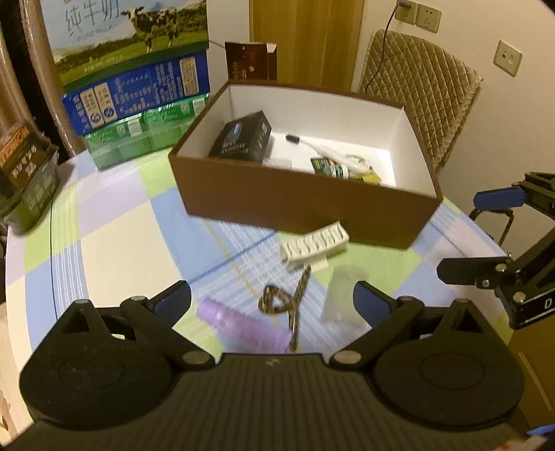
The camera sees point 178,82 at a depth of 40 centimetres.
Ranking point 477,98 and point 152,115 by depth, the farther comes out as point 477,98.
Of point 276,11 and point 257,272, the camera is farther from point 276,11.
